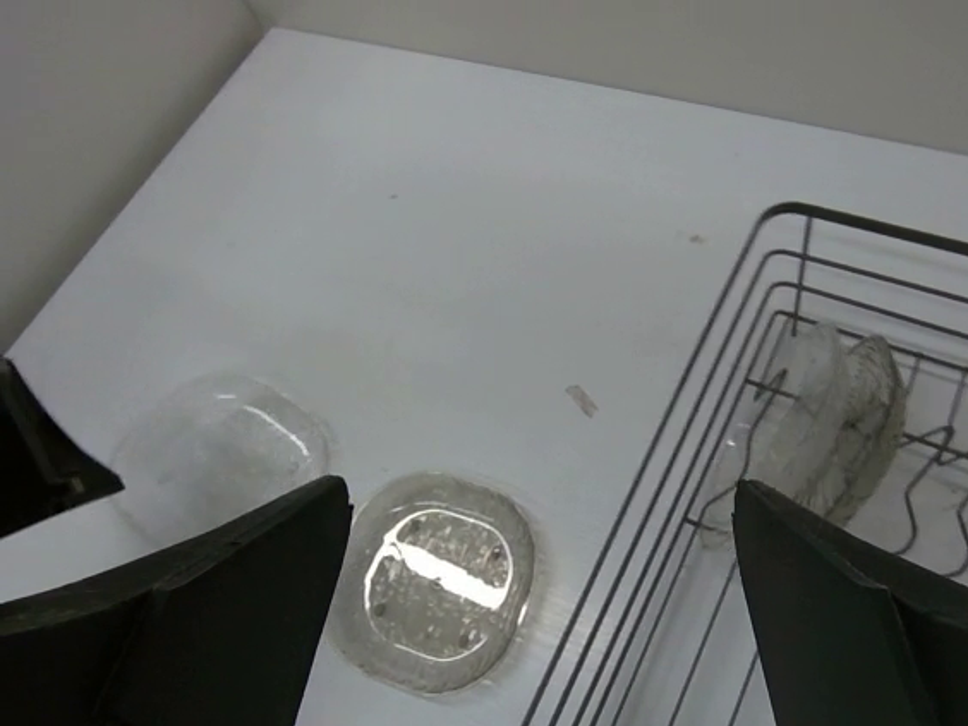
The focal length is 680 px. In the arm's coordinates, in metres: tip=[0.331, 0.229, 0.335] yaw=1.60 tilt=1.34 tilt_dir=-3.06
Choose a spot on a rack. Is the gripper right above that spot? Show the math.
Rack: pixel (646, 725)
Going straight down, the gripper lands at: (653, 656)
Gap right in the picture ≈ -0.006 m
Gap up in the picture ≈ -0.040 m
Picture right, in the arm's axes = (cos(yaw), sin(yaw)) = (cos(1.60), sin(1.60)) = (-0.029, 1.000)
Picture up, in the arm's axes = (-sin(yaw), cos(yaw)) = (-1.000, -0.029)
Move = gap right × picture right + gap up × picture up = -0.006 × (-0.029, 1.000) + (-0.040) × (-1.000, -0.029) = (0.040, -0.005) m
New position = tip + move = (0.331, 0.229) + (0.040, -0.005) = (0.371, 0.224) m
Length of the move = √(0.040² + (-0.005)²) = 0.040 m
Lined up (within 0.02 m)? 0.040 ≥ 0.02, so no
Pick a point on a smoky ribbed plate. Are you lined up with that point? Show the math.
Smoky ribbed plate: pixel (429, 605)
Going straight down, the gripper lands at: (653, 656)
Gap right in the picture ≈ -0.151 m
Gap up in the picture ≈ 0.035 m
Picture right, in the arm's axes = (cos(yaw), sin(yaw)) = (cos(1.60), sin(1.60)) = (-0.029, 1.000)
Picture up, in the arm's axes = (-sin(yaw), cos(yaw)) = (-1.000, -0.029)
Move = gap right × picture right + gap up × picture up = -0.151 × (-0.029, 1.000) + 0.035 × (-1.000, -0.029) = (-0.031, -0.152) m
New position = tip + move = (0.331, 0.229) + (-0.031, -0.152) = (0.300, 0.077) m
Length of the move = √((-0.031)² + (-0.152)²) = 0.155 m
Lined up (within 0.02 m)? 0.155 ≥ 0.02, so no
